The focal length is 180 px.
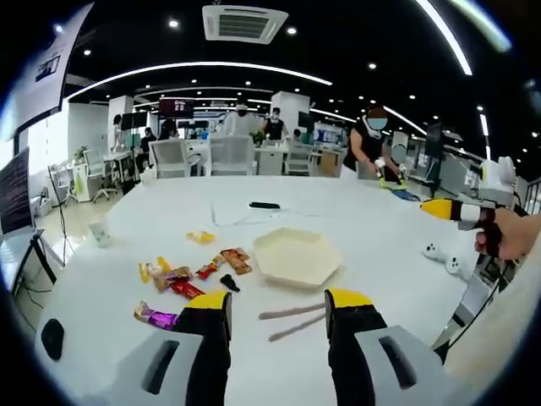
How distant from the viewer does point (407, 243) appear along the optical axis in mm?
523

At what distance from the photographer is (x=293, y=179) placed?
115.7cm

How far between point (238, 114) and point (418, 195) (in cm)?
228.4

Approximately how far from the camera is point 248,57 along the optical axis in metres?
2.808

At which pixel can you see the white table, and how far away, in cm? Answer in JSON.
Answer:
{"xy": [373, 220], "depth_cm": 68.7}

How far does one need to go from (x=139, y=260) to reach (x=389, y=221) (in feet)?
3.052

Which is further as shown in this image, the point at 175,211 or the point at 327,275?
the point at 175,211

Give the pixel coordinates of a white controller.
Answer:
(445, 257)

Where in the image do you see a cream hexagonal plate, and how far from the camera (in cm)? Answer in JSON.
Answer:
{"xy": [297, 255], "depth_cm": 43.9}

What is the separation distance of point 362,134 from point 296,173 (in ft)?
6.124

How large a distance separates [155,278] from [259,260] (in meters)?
0.237

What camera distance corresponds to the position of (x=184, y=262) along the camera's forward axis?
1.214ft

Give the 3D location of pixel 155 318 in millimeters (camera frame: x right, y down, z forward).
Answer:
(-199, 185, 209)

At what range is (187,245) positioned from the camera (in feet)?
1.411

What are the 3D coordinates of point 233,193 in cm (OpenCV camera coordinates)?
(-19.3, -7.1, 83.1)

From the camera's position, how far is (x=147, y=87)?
3501 mm

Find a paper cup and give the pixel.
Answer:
(100, 233)

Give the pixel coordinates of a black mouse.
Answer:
(52, 338)

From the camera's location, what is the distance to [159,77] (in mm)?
3211

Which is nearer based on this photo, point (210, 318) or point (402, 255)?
point (210, 318)

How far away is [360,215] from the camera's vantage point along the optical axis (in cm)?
72.6

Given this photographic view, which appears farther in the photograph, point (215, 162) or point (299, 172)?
point (299, 172)
